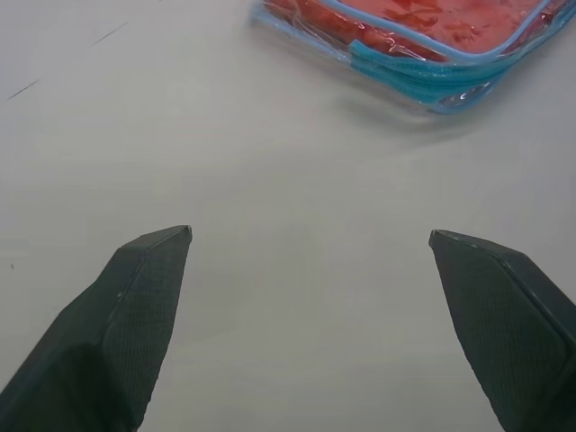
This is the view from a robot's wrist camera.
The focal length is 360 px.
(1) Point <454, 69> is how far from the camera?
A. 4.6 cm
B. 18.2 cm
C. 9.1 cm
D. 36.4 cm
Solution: B. 18.2 cm
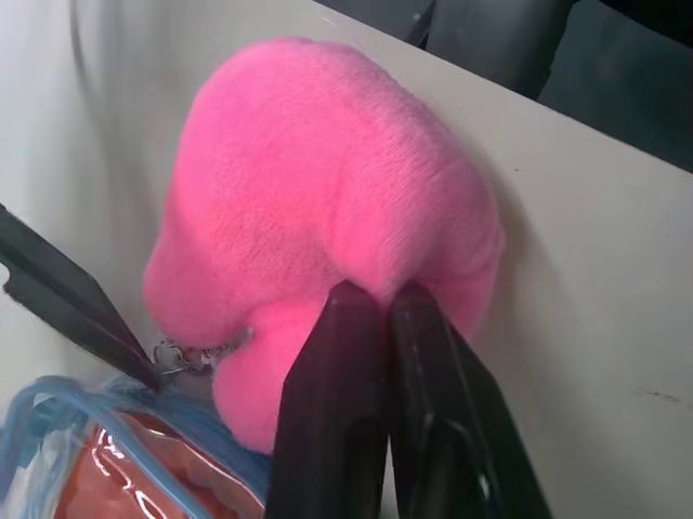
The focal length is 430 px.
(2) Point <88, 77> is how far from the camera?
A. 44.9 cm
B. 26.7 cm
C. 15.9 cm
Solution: B. 26.7 cm
